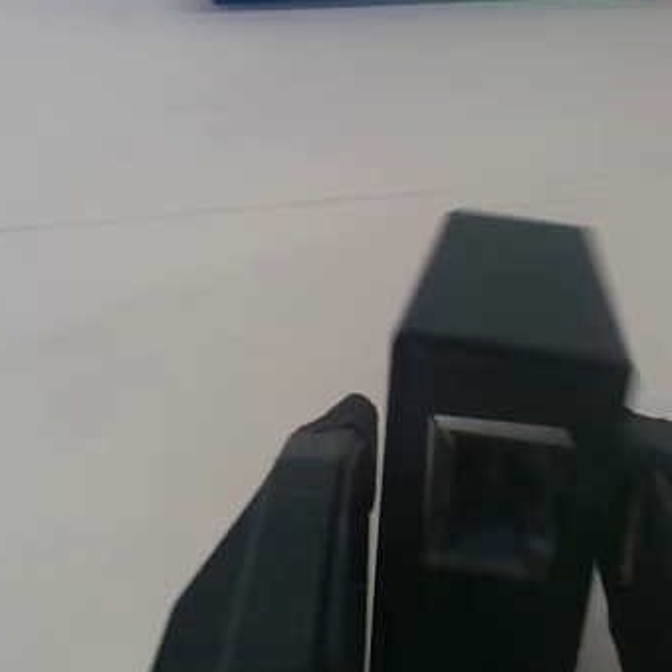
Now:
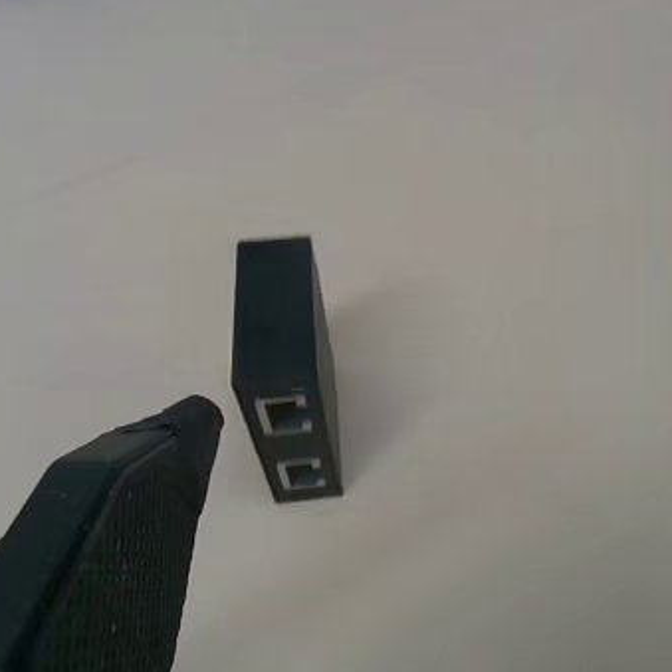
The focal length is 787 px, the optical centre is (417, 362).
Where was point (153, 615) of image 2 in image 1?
on the gripper
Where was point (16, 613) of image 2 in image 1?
on the gripper
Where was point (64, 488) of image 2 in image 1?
on the gripper
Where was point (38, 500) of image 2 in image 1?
on the gripper
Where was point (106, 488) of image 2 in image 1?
on the gripper
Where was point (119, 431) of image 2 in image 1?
on the gripper
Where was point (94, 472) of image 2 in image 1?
on the gripper
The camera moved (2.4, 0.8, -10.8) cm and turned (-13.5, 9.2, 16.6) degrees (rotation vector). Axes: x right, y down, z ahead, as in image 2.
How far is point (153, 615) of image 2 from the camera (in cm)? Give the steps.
In image 1: it moves with the camera, so can't triangulate
Depth by eye ≈ 7.8 cm
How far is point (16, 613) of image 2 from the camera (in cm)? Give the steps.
In image 1: it moves with the camera, so can't triangulate
Depth by eye ≈ 5.9 cm
